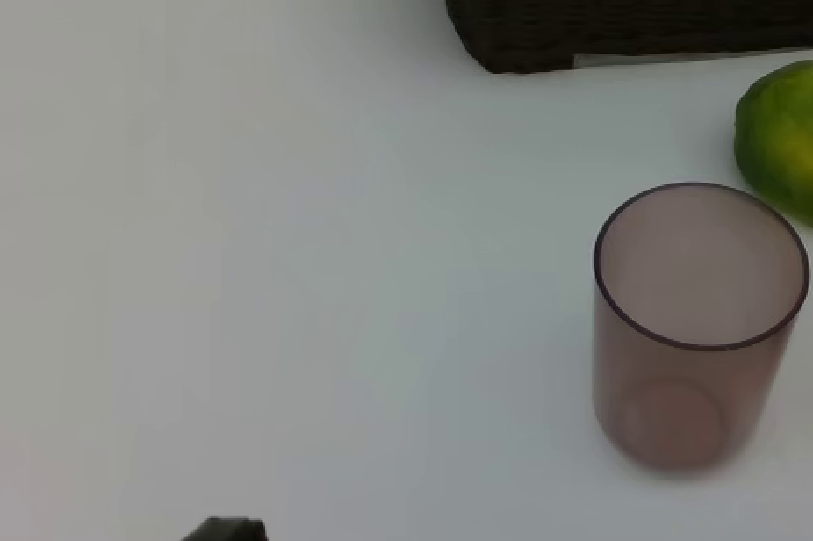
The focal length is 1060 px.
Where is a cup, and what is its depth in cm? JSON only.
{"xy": [701, 266], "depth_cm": 36.0}
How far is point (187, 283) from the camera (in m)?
0.435
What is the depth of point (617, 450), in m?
0.394
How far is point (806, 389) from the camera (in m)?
0.415
